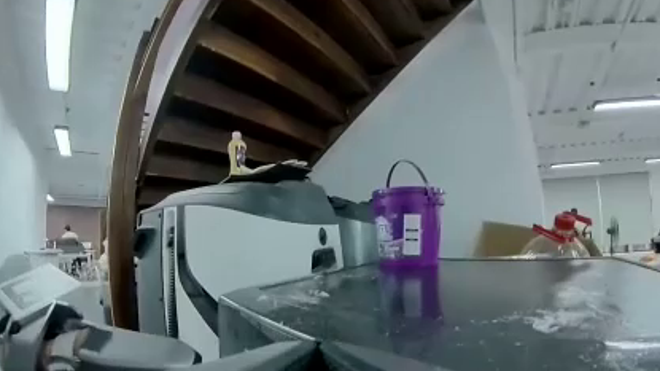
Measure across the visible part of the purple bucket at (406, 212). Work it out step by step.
True span ≈ 13.6 cm
Edges: (374, 214), (438, 214)
Span in the image = 438 − 374 = 64 px
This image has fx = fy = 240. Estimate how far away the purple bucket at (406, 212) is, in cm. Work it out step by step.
Distance from the camera = focal length × true span ÷ span in the image = 240 × 13.6 ÷ 64 = 51.0 cm
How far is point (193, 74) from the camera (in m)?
1.035
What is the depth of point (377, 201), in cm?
53.4
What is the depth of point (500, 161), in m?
1.212
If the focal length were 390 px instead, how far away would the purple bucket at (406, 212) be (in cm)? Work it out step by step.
Distance from the camera = focal length × true span ÷ span in the image = 390 × 13.6 ÷ 64 = 82.9 cm
